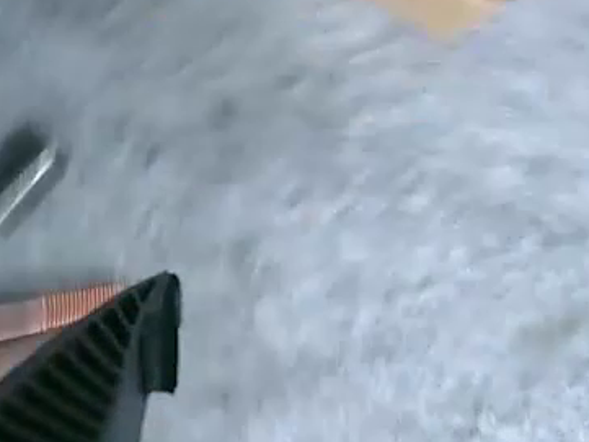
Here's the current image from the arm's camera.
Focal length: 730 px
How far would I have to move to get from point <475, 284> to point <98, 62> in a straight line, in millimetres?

160 mm

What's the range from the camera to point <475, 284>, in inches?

10.8 in

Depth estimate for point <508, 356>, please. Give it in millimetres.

276 mm

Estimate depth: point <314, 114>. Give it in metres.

0.269 m

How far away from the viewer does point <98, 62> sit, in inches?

10.4 in

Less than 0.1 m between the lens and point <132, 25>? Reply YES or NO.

NO

